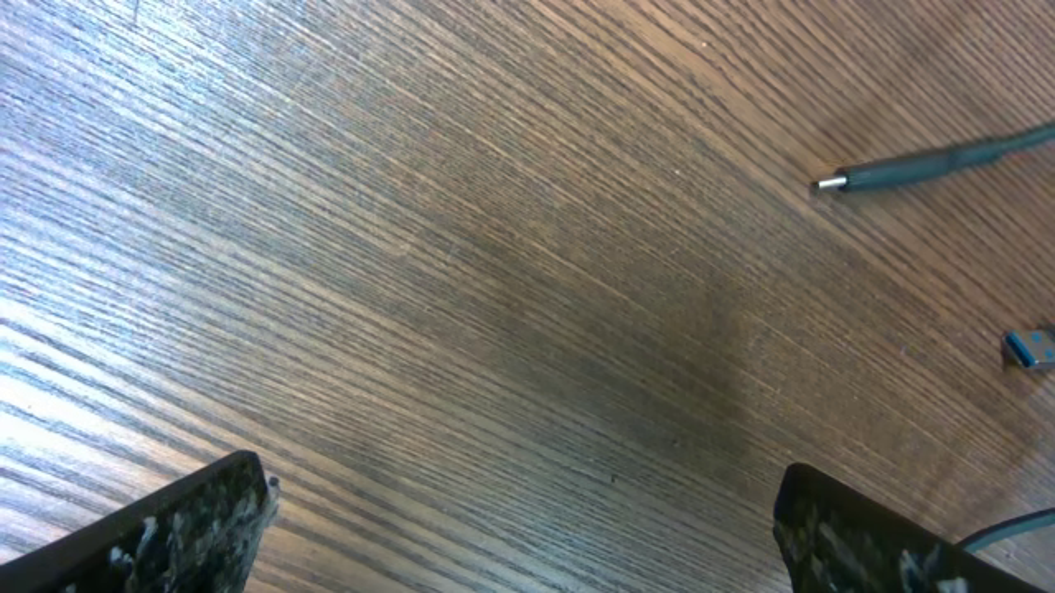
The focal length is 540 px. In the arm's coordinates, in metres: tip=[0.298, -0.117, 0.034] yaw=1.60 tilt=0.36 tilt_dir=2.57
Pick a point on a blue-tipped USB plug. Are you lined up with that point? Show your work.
Blue-tipped USB plug: at (1031, 345)
Where the gripper would land: (488, 396)
Gap right in the picture ≈ 0.179 m
Gap up in the picture ≈ 0.007 m
Picture right, in the arm's axes = (cos(yaw), sin(yaw)) = (cos(1.60), sin(1.60)) = (-0.029, 1.000)
Picture up, in the arm's axes = (-sin(yaw), cos(yaw)) = (-1.000, -0.029)
Move = gap right * picture right + gap up * picture up = 0.179 * (-0.029, 1.000) + 0.007 * (-1.000, -0.029) = (-0.012, 0.179) m
Target = tip + move = (0.298, -0.117) + (-0.012, 0.179) = (0.286, 0.062) m
Distance to move = sqrt((-0.012)^2 + 0.179^2) = 0.179 m
Lined up (within 0.02 m)? 0.179 >= 0.02, so no
